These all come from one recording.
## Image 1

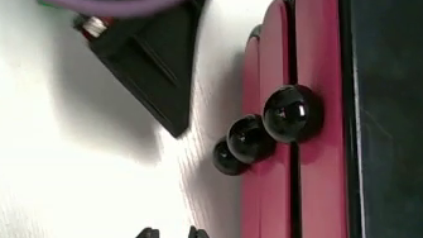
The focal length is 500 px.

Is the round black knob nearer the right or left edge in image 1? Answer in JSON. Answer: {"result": "right"}
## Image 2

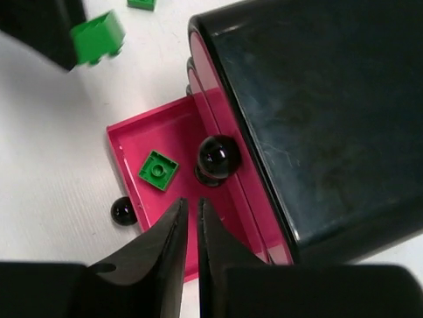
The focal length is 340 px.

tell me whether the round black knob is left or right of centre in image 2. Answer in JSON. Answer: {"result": "left"}
